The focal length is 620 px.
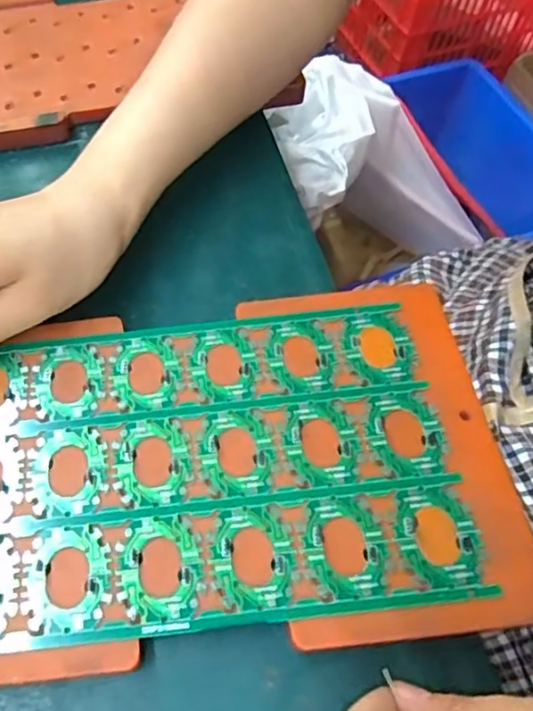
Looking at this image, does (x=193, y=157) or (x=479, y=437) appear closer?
(x=479, y=437)

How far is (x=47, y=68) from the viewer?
1.185ft

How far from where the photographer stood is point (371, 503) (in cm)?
25.4

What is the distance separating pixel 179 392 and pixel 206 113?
143 mm

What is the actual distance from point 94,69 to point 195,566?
0.300 meters

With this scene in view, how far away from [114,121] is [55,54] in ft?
0.417

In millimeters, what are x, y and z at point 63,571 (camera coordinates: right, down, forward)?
(-77, 78, 232)

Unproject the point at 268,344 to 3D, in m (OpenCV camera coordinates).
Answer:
(-0.001, -0.007, 0.282)

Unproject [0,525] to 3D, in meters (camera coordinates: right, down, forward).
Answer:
(-0.104, 0.065, 0.236)

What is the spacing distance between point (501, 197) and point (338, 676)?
945mm

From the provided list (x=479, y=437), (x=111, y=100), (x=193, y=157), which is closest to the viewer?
(x=479, y=437)

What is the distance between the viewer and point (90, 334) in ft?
0.912

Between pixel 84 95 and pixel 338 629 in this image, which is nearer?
pixel 338 629

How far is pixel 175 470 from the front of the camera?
253 millimetres

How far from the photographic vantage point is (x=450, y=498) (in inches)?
10.14

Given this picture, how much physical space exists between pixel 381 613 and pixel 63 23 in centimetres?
38.7

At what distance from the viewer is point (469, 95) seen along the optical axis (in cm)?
109.2

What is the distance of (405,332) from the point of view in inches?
11.40

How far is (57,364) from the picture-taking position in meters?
0.269

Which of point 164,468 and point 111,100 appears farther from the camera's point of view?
point 111,100

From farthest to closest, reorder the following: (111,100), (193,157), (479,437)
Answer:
1. (111,100)
2. (193,157)
3. (479,437)

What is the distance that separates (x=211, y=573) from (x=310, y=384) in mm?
86

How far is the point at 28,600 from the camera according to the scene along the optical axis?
22.6 centimetres
